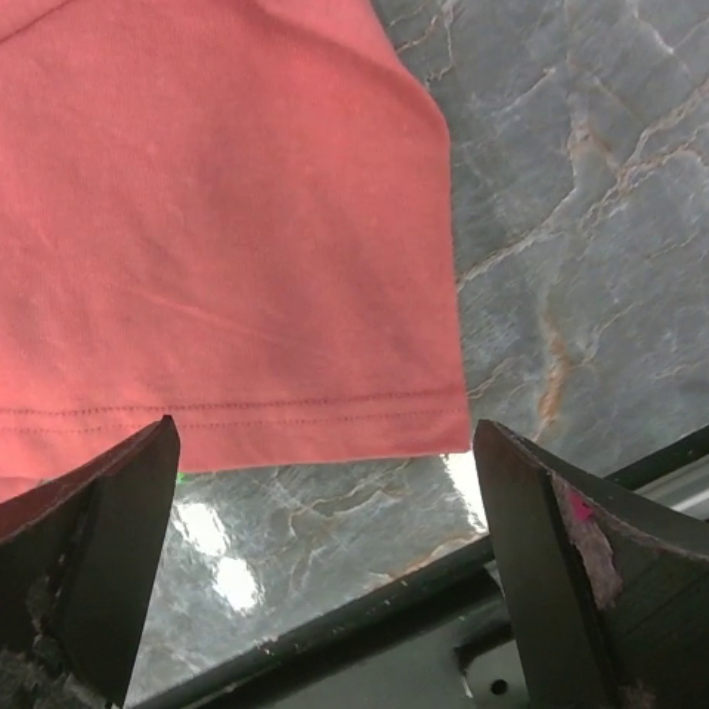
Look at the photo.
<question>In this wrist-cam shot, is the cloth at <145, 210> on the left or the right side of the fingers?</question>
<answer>left</answer>
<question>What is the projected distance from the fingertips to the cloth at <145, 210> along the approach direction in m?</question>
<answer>0.073 metres</answer>
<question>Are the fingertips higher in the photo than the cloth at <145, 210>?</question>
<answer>no</answer>
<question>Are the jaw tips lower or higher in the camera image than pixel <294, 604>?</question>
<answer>higher</answer>
